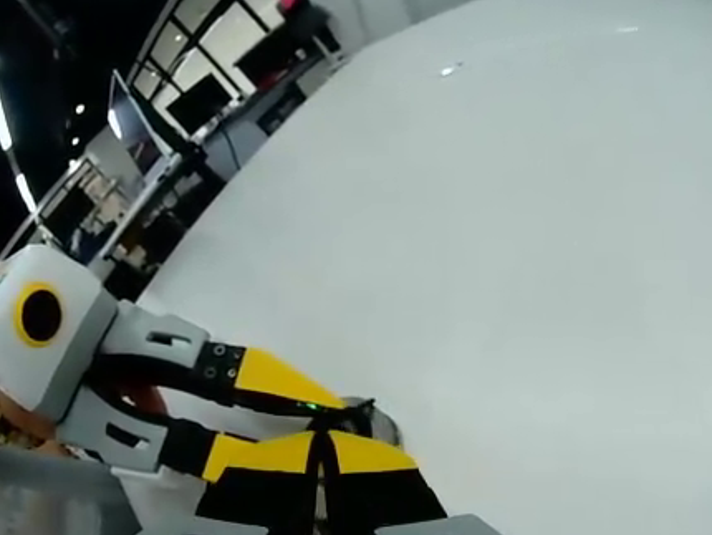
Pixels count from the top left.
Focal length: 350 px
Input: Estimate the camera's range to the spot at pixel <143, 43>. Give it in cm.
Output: Roughly 285.9 cm.
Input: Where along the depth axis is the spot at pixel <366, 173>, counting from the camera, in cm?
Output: Close to 32.9 cm.
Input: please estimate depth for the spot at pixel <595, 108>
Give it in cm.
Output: I'd say 19.8 cm.
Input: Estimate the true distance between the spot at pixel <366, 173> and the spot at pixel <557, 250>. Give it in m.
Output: Around 0.213 m, point to point.
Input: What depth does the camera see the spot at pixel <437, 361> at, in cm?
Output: Close to 15.5 cm.
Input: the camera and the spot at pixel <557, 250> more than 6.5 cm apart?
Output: Yes
